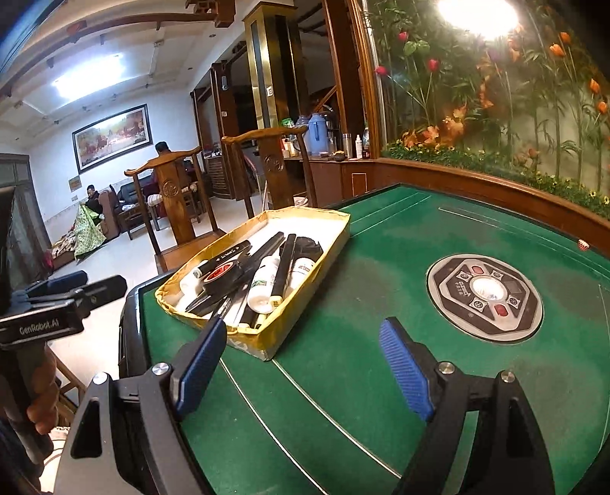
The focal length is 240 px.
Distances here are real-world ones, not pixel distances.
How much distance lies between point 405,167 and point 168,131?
466.8 cm

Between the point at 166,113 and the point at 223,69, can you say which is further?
the point at 166,113

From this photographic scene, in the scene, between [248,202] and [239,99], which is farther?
[239,99]

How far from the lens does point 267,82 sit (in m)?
1.79

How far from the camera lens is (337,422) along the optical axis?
0.500 feet

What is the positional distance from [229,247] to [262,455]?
0.34 m

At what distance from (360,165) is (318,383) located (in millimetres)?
1569

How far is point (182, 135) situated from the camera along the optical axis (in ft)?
12.86

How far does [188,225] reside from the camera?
120.1cm

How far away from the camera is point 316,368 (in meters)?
0.20

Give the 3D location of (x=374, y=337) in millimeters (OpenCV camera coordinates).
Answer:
(75, 85, 229)

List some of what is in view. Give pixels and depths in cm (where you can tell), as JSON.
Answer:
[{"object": "panel", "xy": [484, 297], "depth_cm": 24.2}, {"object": "tray", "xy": [305, 274]}]

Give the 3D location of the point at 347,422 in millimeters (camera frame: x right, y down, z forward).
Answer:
(35, 134, 151)

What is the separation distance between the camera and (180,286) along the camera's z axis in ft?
1.03

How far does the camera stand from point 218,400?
0.572ft

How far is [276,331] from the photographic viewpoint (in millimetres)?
218

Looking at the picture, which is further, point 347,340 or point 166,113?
point 166,113

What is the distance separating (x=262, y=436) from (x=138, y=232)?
419.4 cm
